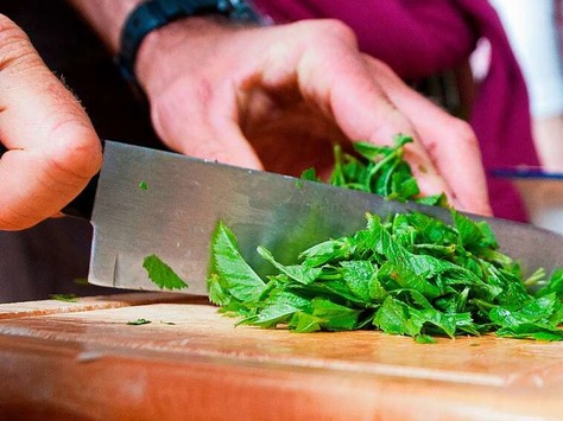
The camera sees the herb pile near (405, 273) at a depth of 52.3 centimeters.
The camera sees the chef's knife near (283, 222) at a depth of 56.4 centimeters.
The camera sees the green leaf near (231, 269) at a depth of 55.3 centimeters.
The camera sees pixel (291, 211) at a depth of 56.5 centimeters.
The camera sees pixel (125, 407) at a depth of 45.9 centimeters.
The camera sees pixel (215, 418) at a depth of 45.0 centimeters.
